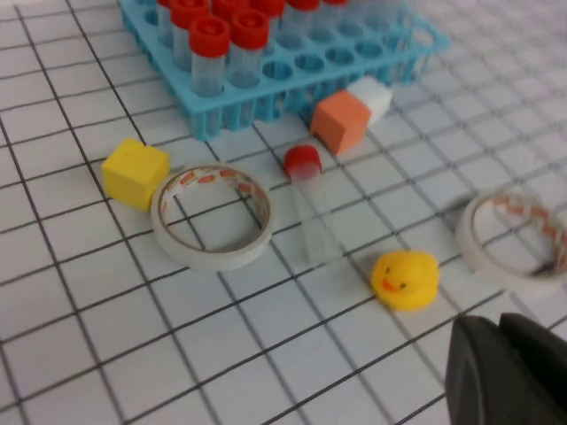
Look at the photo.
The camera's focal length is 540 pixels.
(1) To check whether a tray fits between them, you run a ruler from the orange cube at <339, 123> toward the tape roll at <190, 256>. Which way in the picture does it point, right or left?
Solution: Left
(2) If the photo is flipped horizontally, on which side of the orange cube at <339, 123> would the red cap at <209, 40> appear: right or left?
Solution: Right
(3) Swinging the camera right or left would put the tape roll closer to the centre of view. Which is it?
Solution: Left
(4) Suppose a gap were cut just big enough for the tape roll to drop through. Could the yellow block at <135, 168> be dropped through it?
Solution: Yes
